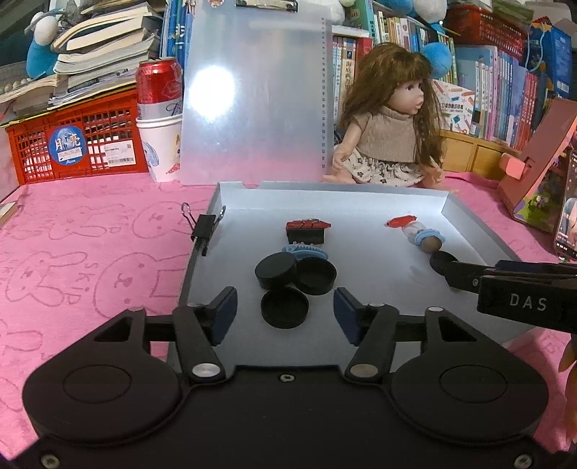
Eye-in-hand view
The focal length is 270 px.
point <299, 140> distance from lens: 38 centimetres
farther target (point <339, 271>, point <188, 291>): Point <339, 271>
sensor-to-point <476, 119> distance: 43 centimetres
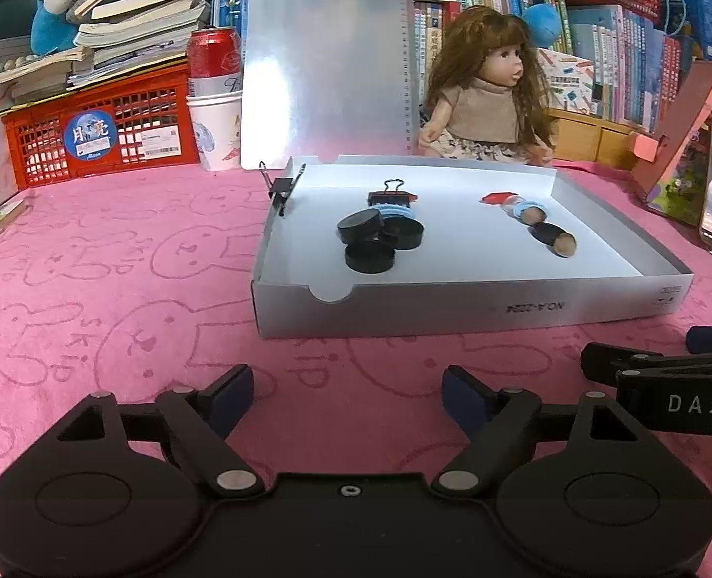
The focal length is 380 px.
point <543, 348> distance from lens: 19 centimetres
farther target (point <413, 28>, point <451, 468>): Point <413, 28>
sensor-to-point <220, 143> distance: 42 centimetres
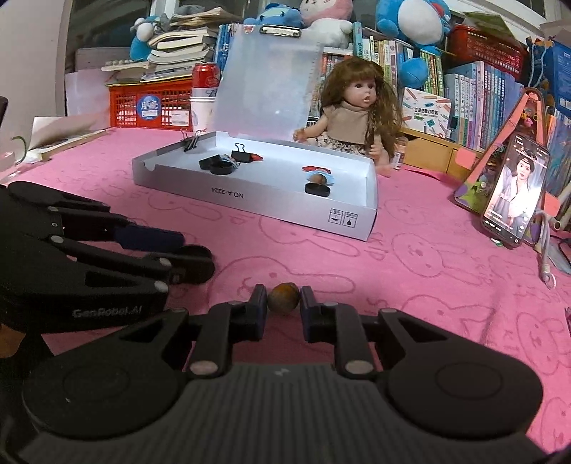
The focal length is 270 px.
point <417, 106> distance from lens: 50 centimetres
farther target (point <262, 72>, point <370, 190>): Point <262, 72>
sensor-to-point <151, 240> distance: 16 centimetres
